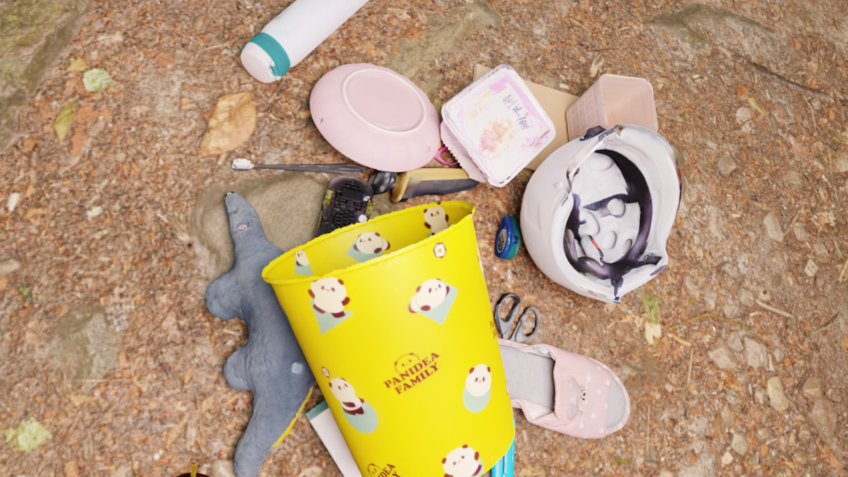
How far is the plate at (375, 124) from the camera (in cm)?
83.9
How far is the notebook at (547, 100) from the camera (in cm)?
95.6
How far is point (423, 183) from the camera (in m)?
0.83
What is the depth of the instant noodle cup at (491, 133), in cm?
87.2
